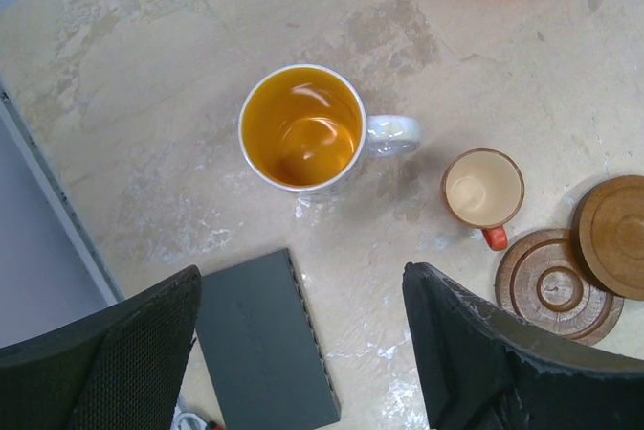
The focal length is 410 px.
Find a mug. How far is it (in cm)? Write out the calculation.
Location: (483, 183)
Edges: (452, 162), (514, 215)
Size in the image = sqrt((514 - 452)^2 + (215 - 162)^2) = 82 px
Physical size ≈ 6.4 cm
Distance = focal length * physical size / size in the image = 410 * 6.4 / 82 = 32.0 cm
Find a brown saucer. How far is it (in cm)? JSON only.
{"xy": [635, 223], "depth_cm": 36.0}
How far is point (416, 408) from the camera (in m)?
0.38
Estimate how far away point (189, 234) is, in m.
0.40
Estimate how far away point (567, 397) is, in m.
0.06
